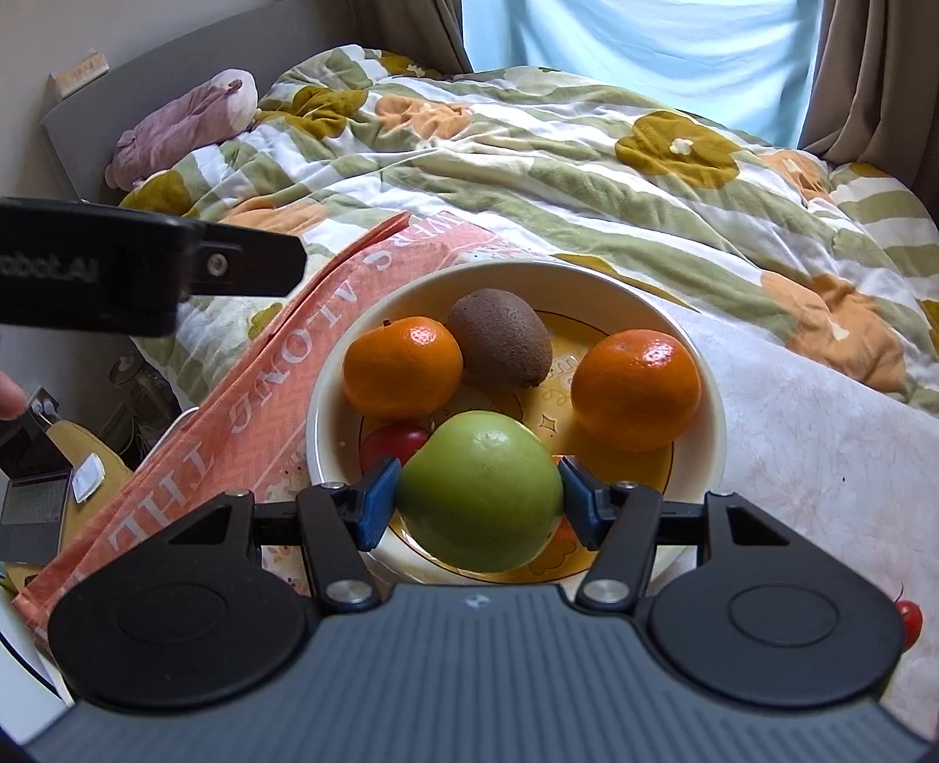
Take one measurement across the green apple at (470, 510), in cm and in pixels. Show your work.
Actual span ≈ 4.5 cm
Endpoints: (432, 555), (536, 436)
Apparent span = √((536 − 432)² + (555 − 436)²) = 158 px
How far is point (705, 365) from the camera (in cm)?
20.2
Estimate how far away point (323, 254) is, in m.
0.659
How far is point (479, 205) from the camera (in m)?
0.712
